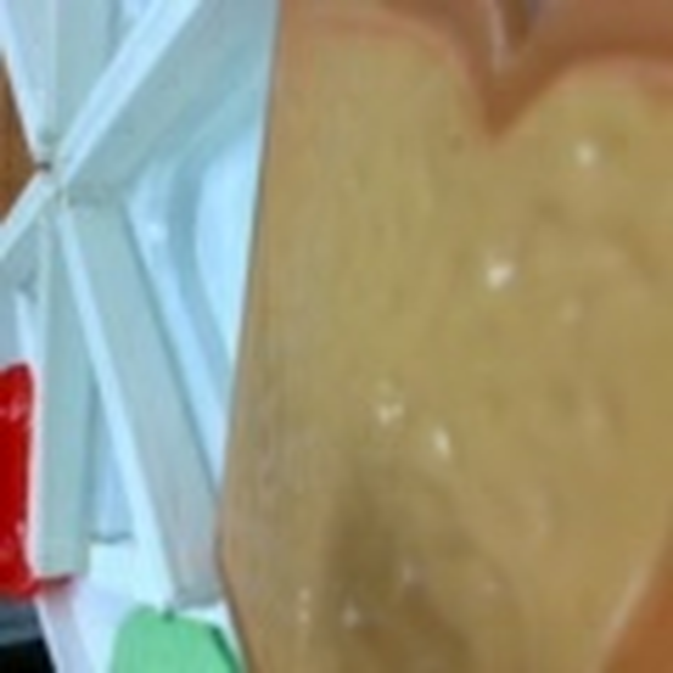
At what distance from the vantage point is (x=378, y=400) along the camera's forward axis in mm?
68

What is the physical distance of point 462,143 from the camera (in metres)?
0.058

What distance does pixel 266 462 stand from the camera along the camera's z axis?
97 millimetres

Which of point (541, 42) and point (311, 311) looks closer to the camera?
point (541, 42)

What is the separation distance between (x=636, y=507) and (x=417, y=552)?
23 millimetres

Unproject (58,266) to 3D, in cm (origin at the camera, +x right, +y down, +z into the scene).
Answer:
(-6.1, -1.9, 17.0)

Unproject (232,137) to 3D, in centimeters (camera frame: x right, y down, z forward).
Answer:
(-2.1, -3.7, 13.9)

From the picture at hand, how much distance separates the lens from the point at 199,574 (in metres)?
0.122

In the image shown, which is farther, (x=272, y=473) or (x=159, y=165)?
(x=159, y=165)

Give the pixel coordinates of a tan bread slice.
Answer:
[462,395]

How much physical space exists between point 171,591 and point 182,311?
0.051 meters

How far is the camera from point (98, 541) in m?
0.197

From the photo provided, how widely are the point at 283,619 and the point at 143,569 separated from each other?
87mm

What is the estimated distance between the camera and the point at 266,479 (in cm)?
9.7

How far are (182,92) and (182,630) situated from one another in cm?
9.7

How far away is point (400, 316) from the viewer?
65mm

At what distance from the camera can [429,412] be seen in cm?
6.1

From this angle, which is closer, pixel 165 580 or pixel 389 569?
pixel 389 569
